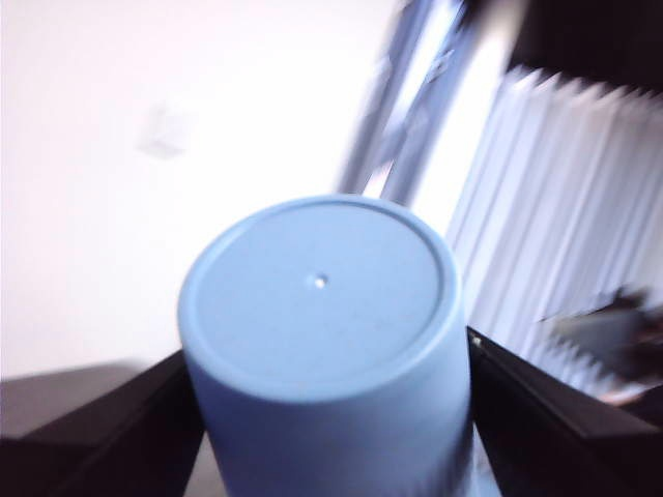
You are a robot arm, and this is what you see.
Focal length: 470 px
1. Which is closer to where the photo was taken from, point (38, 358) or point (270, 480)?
point (270, 480)
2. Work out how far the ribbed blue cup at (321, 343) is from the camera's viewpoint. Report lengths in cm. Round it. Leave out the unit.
8
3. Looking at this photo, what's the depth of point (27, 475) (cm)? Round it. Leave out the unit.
6
